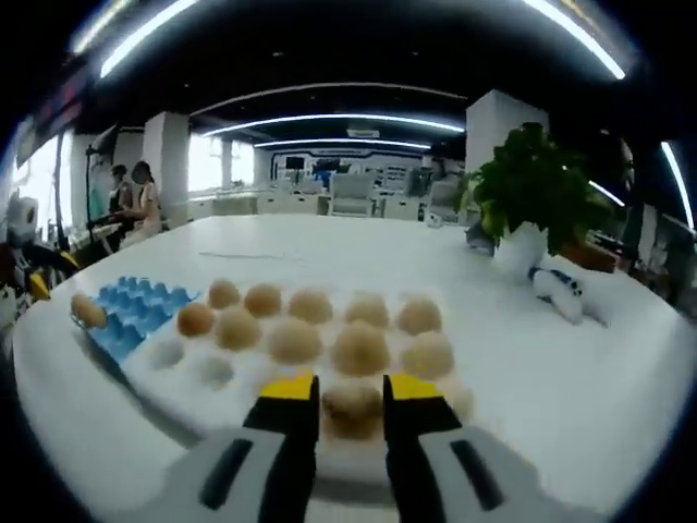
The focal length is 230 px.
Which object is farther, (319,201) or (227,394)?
(319,201)

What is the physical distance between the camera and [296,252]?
1.628 feet

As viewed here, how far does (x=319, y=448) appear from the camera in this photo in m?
0.097

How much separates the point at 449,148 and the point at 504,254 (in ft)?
21.493

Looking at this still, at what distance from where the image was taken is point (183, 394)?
0.109m

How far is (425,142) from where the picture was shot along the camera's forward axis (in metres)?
5.456

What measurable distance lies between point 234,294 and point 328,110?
5.127 meters

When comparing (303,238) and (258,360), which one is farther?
(303,238)

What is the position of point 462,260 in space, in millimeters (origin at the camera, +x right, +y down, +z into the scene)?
(260, -20, 495)

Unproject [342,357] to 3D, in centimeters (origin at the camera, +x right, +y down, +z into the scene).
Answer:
(-0.7, 6.2, 15.2)

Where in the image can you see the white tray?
[163, 405]

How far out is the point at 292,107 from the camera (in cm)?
376.6

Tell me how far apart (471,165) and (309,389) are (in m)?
3.814

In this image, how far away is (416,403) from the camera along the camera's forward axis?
0.245 feet

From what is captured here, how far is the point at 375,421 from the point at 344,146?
21.276 feet

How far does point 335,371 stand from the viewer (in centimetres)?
14.7

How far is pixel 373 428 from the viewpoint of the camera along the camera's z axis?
0.349 feet

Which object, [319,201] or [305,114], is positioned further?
[305,114]
